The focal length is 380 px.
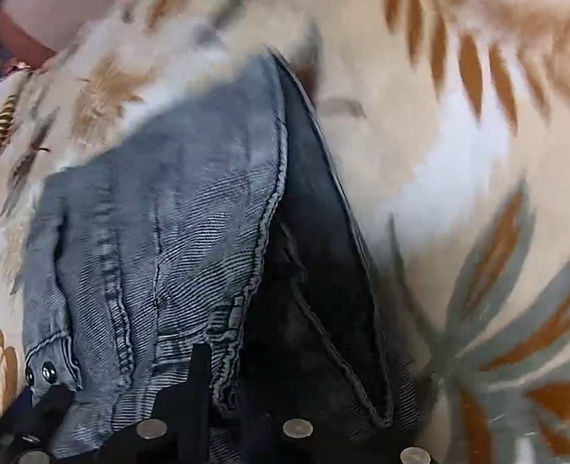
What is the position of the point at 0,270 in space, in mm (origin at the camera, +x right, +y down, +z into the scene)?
(-334, 43, 360)

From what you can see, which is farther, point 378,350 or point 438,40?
point 438,40

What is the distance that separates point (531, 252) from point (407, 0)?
14.8 cm

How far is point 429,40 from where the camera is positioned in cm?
17.9

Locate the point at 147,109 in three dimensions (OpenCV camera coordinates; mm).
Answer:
(-113, -106, 298)

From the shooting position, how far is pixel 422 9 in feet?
0.596

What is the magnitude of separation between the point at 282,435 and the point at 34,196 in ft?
1.337

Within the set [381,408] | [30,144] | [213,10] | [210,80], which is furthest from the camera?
[30,144]

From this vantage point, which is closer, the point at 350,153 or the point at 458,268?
the point at 458,268

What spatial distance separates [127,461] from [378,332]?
0.337 ft

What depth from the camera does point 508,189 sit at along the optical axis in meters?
0.146

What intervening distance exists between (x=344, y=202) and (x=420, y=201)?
34 millimetres

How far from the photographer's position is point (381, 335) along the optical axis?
0.139 metres

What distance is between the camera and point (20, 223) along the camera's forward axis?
0.363 m

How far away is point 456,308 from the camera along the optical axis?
0.143m

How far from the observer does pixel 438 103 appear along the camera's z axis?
17.1cm

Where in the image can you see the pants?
(162, 275)

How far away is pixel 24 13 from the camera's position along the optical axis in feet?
1.608
